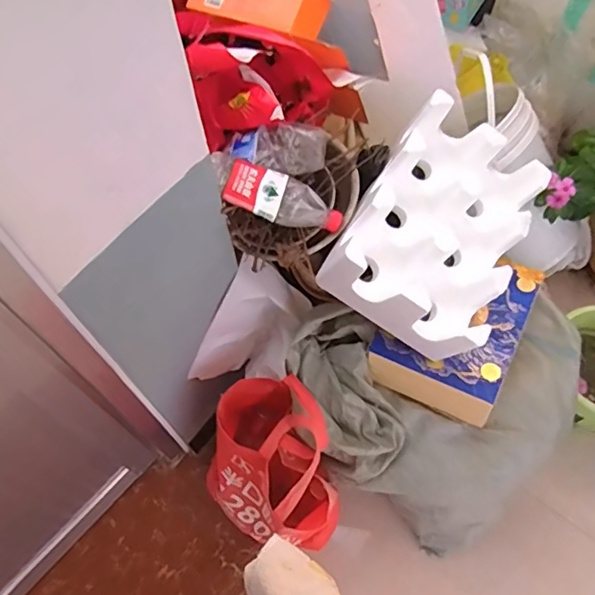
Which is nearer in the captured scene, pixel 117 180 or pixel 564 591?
pixel 117 180

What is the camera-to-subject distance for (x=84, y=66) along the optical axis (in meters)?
0.486

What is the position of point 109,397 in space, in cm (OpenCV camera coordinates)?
(-33.1, 17.6, 98.2)

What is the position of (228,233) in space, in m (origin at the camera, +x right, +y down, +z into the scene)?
(-0.107, -0.099, 0.865)

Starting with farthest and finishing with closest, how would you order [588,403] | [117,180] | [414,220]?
[588,403] → [414,220] → [117,180]

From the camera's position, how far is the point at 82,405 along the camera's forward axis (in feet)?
3.162

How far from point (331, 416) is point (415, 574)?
42.6cm

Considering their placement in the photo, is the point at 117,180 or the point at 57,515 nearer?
the point at 117,180

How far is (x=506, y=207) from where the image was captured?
94.2cm

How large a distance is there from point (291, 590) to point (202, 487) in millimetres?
784

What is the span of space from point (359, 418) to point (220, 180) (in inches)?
17.54

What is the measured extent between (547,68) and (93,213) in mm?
1168

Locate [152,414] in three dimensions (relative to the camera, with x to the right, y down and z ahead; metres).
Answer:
(-0.277, 0.222, 1.062)

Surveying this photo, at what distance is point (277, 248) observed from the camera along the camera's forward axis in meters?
0.864

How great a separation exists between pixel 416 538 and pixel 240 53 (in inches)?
37.99

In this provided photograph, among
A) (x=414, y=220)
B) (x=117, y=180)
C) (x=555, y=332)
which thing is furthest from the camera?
(x=555, y=332)

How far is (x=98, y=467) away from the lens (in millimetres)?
1092

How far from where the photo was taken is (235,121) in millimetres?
907

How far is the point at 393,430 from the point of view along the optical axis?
919mm

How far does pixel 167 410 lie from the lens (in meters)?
1.059

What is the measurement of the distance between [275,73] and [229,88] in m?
0.088

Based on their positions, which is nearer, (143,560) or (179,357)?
(179,357)

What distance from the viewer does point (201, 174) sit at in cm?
73.5
